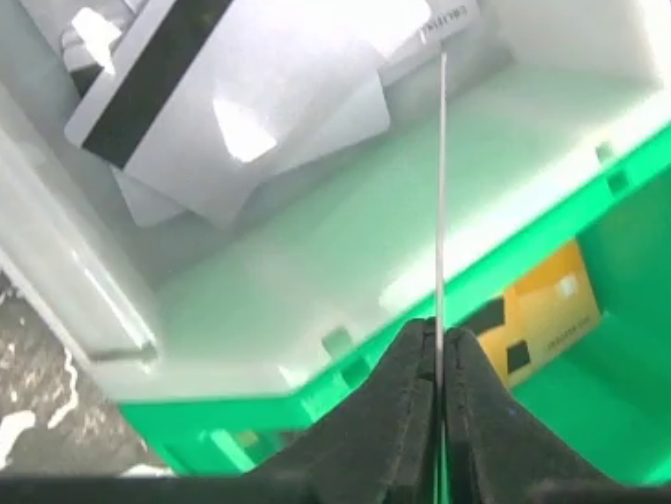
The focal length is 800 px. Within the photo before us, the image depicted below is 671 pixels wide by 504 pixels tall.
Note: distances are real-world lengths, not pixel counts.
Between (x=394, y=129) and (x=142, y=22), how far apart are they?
0.275 ft

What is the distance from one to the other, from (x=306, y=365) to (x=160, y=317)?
0.055m

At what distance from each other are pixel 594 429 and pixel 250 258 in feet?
0.472

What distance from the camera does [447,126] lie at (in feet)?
0.826

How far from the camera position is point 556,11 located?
0.233 metres

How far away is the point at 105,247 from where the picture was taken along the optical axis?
0.214 metres

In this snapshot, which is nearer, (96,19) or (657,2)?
(657,2)

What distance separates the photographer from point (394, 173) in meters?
0.243

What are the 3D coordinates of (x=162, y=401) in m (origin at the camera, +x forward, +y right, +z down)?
(0.221, -0.045, 0.040)

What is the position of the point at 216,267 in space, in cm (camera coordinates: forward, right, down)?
(24.4, -3.4, 0.5)

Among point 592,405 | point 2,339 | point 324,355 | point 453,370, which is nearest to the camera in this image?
point 453,370

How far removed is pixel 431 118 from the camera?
0.865ft

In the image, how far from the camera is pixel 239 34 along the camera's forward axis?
23.5cm

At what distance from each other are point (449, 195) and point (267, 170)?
0.062 metres

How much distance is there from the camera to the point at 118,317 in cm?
20.9

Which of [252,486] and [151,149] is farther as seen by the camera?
[151,149]

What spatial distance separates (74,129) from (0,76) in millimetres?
22

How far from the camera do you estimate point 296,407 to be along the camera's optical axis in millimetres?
197

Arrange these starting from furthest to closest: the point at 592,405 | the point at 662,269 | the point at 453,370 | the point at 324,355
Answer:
the point at 592,405
the point at 662,269
the point at 324,355
the point at 453,370

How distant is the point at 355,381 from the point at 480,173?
6.7cm

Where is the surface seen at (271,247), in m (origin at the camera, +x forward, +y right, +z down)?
(0.239, -0.018, -0.001)

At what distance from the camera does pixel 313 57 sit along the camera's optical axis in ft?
0.802

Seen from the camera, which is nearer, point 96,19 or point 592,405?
point 96,19
